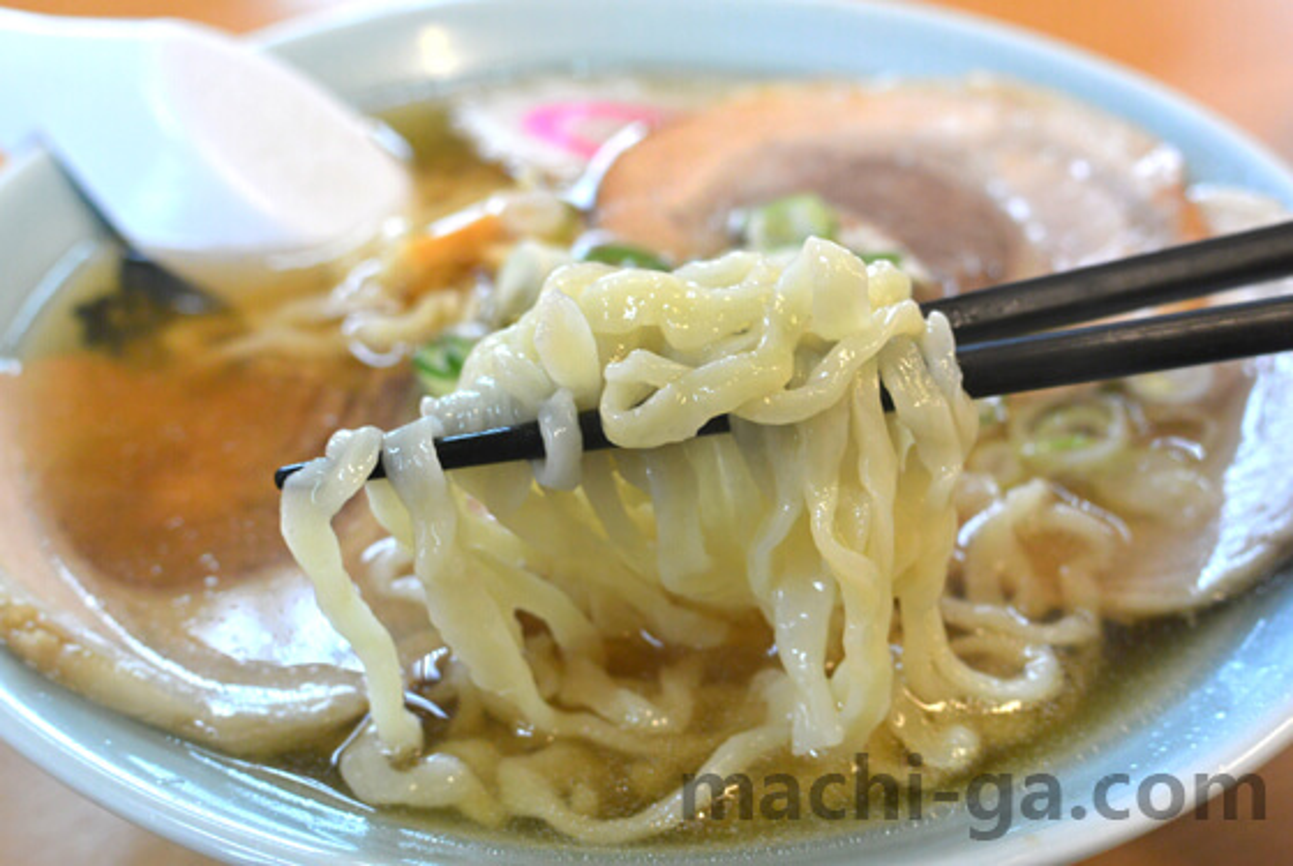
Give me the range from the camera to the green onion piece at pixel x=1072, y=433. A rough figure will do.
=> Its depth is about 22 cm.
